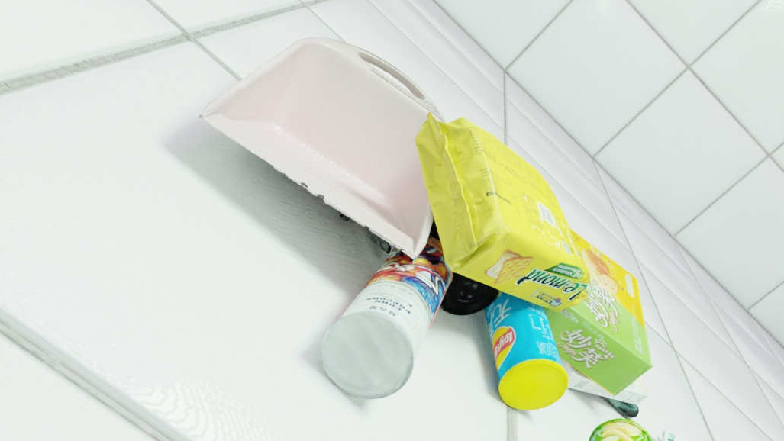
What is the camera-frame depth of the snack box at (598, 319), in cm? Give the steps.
Opposite edges: (572, 232), (616, 394)
Physical size across the view ≈ 22.3 cm
Apparent size = √((616 − 572)² + (394 − 232)²) = 168 px
Focal length ≈ 700 px
Distance = focal length × physical size / apparent size = 700 × 22.3 / 168 = 92.9 cm
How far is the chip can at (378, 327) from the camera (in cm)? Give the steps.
Opposite edges: (441, 248), (330, 380)
Physical size across the view ≈ 15.2 cm
Apparent size = √((441 − 330)² + (380 − 248)²) = 172 px
Distance = focal length × physical size / apparent size = 700 × 15.2 / 172 = 61.9 cm
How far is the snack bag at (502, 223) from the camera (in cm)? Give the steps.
Opposite edges: (459, 118), (541, 306)
Physical size across the view ≈ 21.5 cm
Apparent size = √((541 − 459)² + (306 − 118)²) = 205 px
Distance = focal length × physical size / apparent size = 700 × 21.5 / 205 = 73.4 cm
